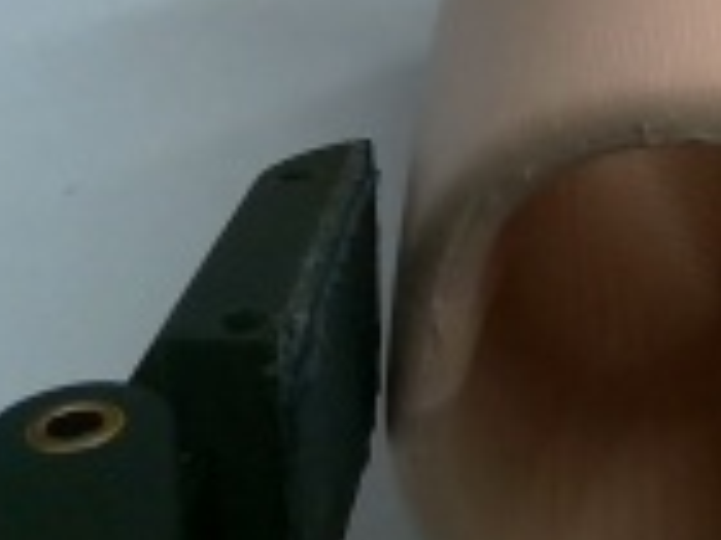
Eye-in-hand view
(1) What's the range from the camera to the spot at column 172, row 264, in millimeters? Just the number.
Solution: 166
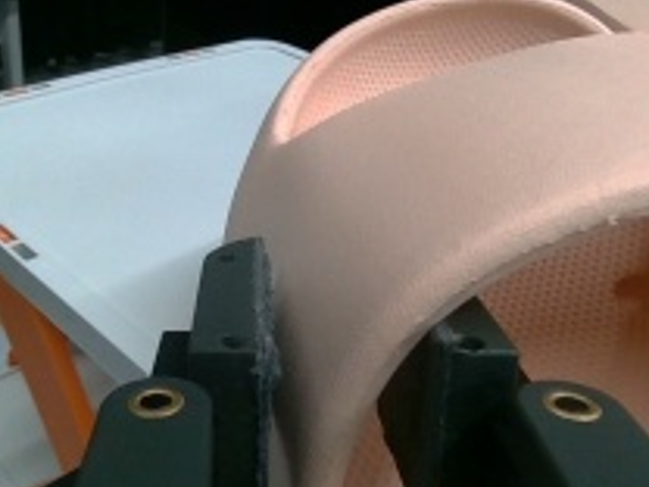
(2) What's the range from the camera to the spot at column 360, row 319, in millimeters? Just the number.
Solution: 81
